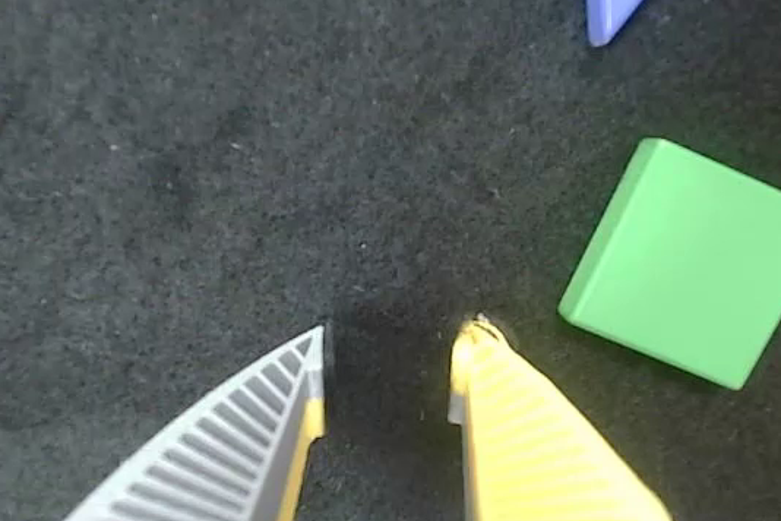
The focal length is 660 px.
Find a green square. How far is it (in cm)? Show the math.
Location: (698, 264)
Endpoints: (655, 357), (738, 171)
Apparent size = √((738 − 655)² + (357 − 171)²) = 204 px
Real size ≈ 3.8 cm
Distance = focal length × real size / apparent size = 660 × 3.8 / 204 = 12.3 cm
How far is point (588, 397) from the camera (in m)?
0.142
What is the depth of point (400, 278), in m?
0.138
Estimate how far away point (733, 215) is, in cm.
12.5
